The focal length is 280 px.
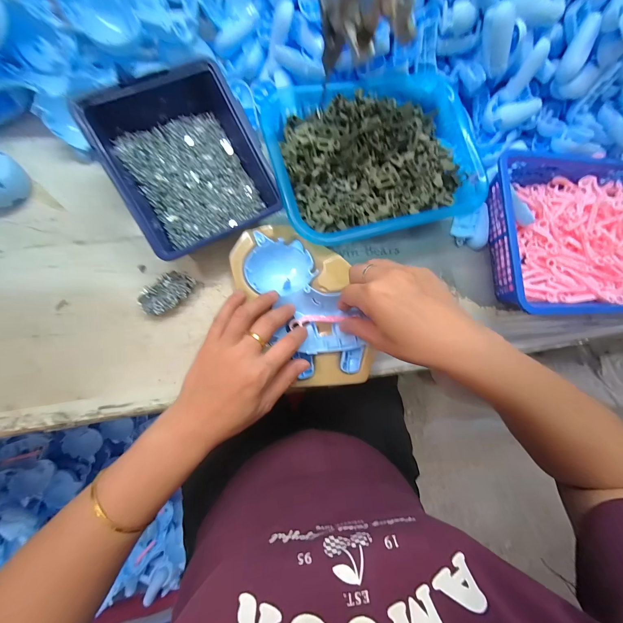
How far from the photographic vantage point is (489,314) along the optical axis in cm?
39.0

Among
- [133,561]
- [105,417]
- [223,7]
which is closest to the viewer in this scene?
[105,417]

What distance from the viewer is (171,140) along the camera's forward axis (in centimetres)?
30.6

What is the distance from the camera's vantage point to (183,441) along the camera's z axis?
23.4cm

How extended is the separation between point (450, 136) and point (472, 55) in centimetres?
10.5

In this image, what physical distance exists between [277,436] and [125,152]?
405mm

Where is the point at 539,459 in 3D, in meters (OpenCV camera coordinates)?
(0.213, 0.138, 0.259)

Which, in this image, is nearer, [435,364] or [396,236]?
[435,364]

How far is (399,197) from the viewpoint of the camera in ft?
1.118

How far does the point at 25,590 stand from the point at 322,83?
0.543 meters

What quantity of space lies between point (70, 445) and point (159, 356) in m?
0.507

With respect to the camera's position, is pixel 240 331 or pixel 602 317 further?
pixel 602 317

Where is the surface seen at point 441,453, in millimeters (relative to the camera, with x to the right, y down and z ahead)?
(477, 521, 1020)

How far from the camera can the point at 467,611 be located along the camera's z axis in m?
0.158

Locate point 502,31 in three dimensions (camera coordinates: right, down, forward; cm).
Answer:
(22.3, -32.8, 32.4)

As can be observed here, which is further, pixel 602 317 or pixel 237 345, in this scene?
pixel 602 317

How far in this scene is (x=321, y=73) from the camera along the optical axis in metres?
0.340

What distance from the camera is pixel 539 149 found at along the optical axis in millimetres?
407

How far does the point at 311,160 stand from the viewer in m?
0.319

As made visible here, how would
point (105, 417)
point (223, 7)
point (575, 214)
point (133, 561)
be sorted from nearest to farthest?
1. point (105, 417)
2. point (223, 7)
3. point (575, 214)
4. point (133, 561)

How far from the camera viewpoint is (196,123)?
31.4 centimetres

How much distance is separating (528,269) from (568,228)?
0.236 ft

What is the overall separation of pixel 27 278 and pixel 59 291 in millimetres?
35
